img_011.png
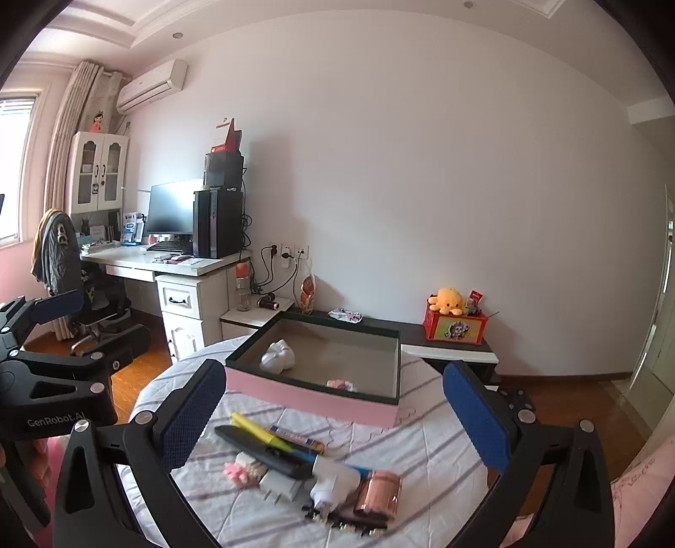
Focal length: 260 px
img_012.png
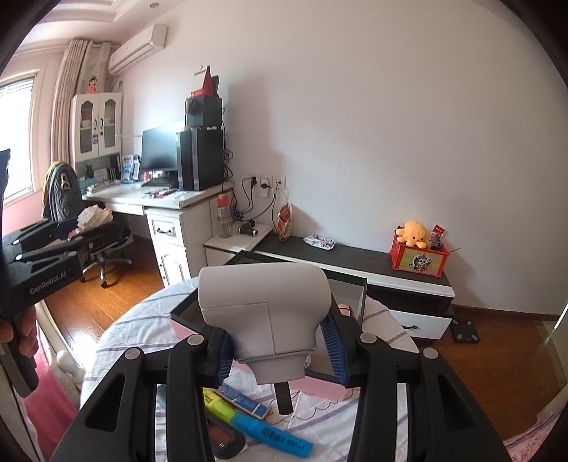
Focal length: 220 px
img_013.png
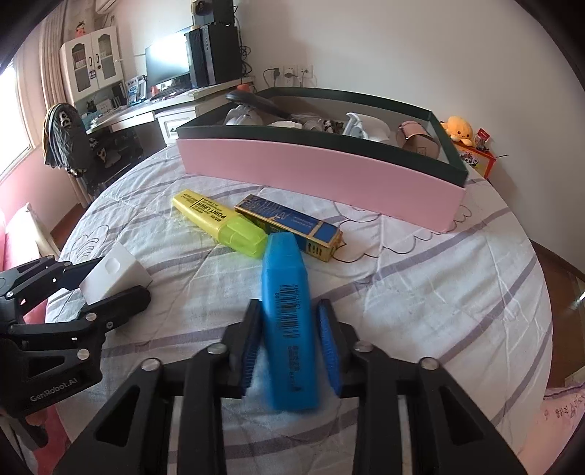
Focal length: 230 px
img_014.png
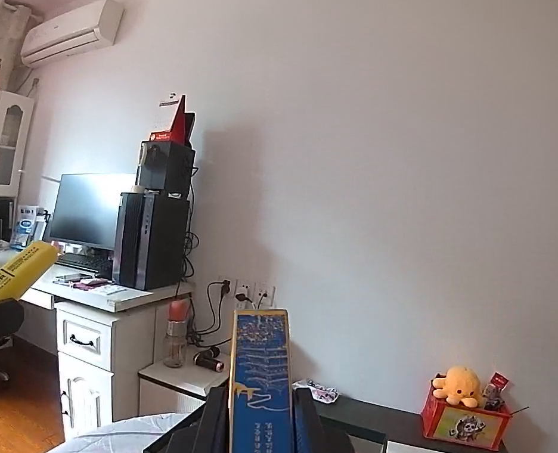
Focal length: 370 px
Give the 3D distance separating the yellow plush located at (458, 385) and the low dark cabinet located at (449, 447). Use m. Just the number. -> 0.23
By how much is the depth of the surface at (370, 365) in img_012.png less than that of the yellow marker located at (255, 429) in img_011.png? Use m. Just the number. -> 0.24
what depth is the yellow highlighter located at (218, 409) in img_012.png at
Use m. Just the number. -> 0.21
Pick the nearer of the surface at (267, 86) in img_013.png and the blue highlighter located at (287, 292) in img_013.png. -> blue highlighter located at (287, 292) in img_013.png
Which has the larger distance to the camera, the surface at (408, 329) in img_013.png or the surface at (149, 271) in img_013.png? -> surface at (149, 271) in img_013.png
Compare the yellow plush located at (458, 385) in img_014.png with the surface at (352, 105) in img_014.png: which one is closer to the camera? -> yellow plush located at (458, 385) in img_014.png
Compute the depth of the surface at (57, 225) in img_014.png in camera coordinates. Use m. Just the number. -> 1.68
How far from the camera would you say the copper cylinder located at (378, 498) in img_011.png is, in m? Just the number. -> 0.20
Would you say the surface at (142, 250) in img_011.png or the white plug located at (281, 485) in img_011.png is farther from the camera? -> surface at (142, 250) in img_011.png
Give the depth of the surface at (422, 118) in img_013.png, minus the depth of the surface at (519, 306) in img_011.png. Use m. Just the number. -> -1.09
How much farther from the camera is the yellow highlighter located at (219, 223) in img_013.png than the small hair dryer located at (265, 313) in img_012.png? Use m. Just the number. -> 0.07
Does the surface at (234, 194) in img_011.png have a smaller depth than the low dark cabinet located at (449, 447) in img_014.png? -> no
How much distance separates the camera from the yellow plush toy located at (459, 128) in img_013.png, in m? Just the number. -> 0.72
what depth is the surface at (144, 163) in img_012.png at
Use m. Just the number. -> 1.47
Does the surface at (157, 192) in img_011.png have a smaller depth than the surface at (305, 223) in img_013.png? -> no
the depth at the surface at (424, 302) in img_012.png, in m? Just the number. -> 0.99
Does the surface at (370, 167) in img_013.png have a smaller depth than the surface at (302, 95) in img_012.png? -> yes
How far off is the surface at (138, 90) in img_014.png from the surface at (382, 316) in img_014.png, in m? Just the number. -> 1.65
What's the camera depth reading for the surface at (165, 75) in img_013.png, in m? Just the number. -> 1.04
